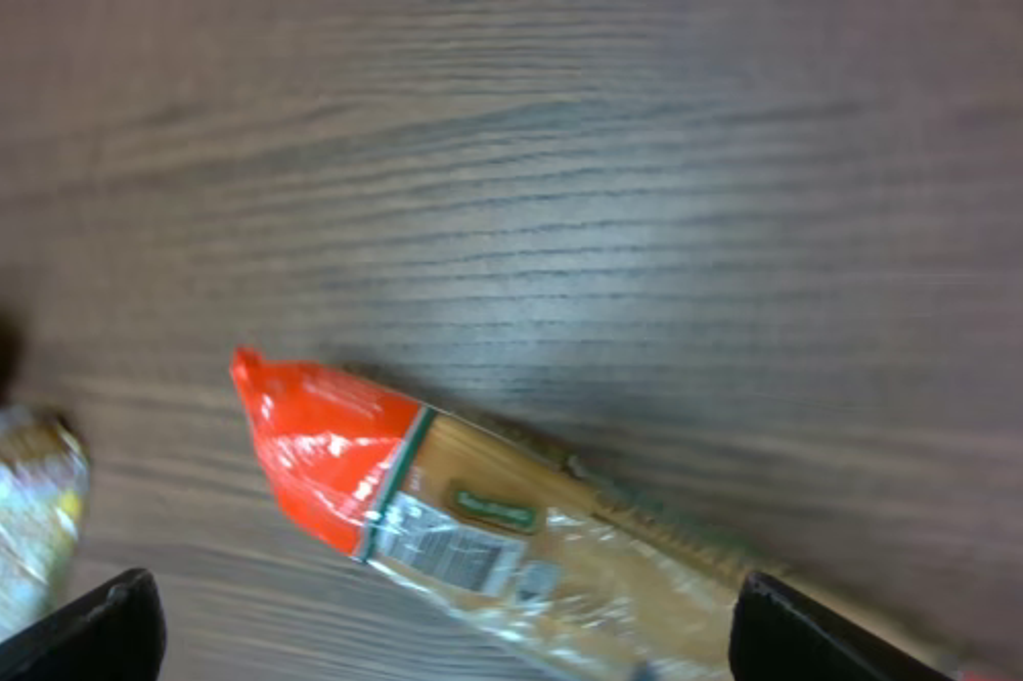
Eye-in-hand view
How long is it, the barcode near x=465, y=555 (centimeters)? My estimate is 4.3 centimeters.
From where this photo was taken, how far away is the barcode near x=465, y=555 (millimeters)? The camera is 211 millimeters from the barcode near x=465, y=555.
